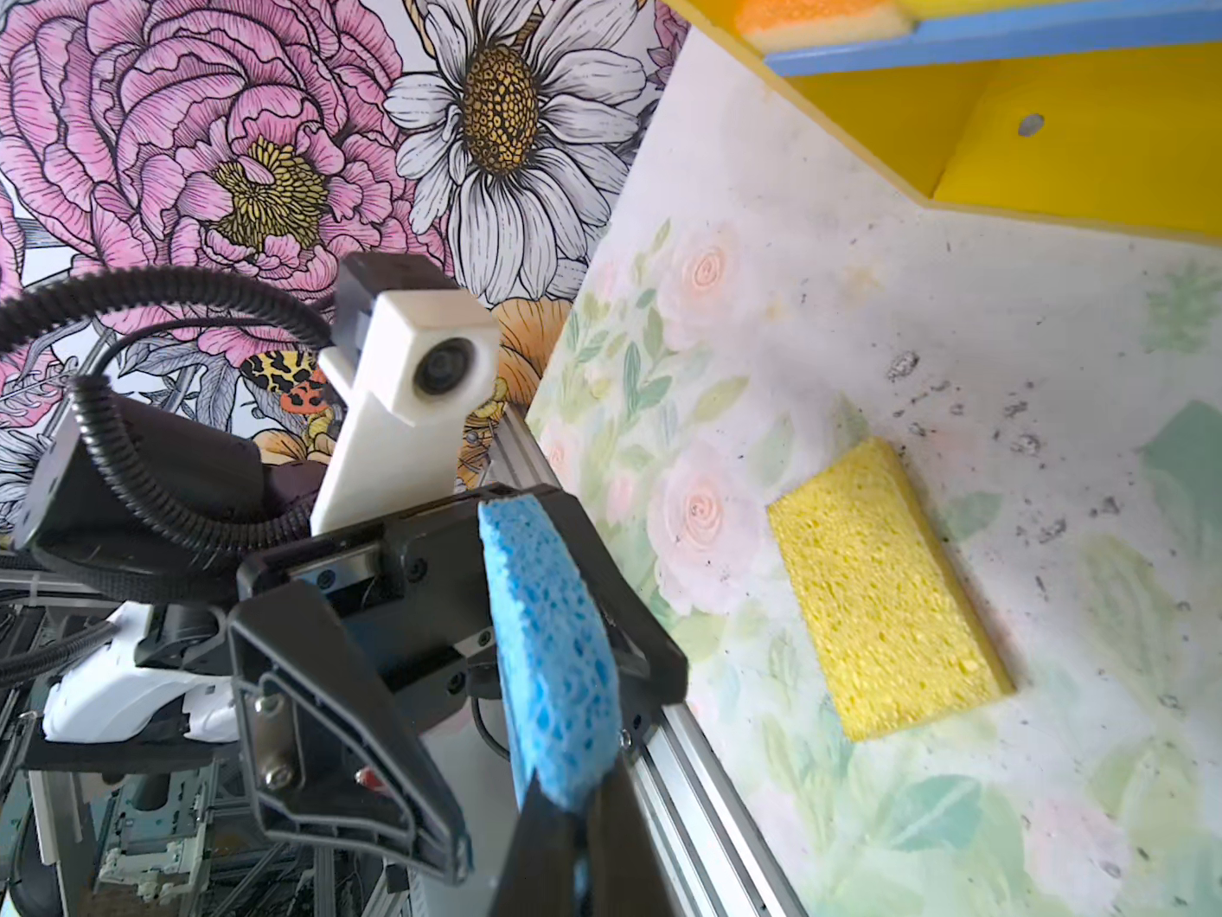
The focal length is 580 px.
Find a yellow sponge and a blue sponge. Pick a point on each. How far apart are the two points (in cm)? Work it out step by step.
Yellow sponge: at (910, 663), depth ≈ 26.8 cm
Blue sponge: at (558, 670), depth ≈ 9.0 cm
Gap in the image plane ≈ 16.9 cm
Depth gap = 26.8 - 9.0 = 17.8 cm
Distance = sqrt(gap in the image plane^2 + depth gap^2) = sqrt(16.9^2 + 17.8^2) = 24.5 cm
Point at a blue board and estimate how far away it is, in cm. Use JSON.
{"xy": [1169, 17], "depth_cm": 12.9}
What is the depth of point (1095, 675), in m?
0.225
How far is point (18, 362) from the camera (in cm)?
51.6
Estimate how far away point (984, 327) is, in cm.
28.1
